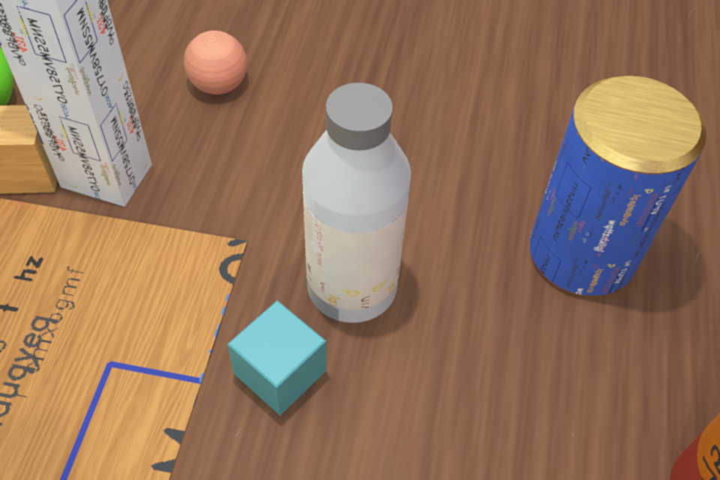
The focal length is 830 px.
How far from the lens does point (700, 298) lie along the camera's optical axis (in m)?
0.497

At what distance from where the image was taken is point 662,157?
0.398 m

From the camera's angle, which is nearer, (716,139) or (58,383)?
(58,383)

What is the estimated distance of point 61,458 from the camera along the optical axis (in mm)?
427

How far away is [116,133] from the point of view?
19.10 inches

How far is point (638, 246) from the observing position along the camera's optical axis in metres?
0.453

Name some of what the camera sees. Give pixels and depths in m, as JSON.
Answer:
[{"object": "cube", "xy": [278, 357], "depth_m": 0.426}, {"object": "can", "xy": [614, 182], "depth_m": 0.409}]

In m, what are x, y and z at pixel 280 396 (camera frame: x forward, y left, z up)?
(0.428, 0.041, -0.081)

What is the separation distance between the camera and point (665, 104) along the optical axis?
16.47 inches

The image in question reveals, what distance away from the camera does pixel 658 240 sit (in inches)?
20.50

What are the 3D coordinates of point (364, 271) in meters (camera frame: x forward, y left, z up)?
(0.437, -0.002, -0.017)

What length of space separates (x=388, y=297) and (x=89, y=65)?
0.676ft

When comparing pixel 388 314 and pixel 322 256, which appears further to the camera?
pixel 388 314

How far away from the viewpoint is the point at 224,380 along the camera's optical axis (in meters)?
0.457

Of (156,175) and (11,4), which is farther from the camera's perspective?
(156,175)

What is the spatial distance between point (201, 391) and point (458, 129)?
0.251 metres

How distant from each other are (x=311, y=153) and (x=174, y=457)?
173 millimetres

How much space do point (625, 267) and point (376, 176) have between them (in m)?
0.170
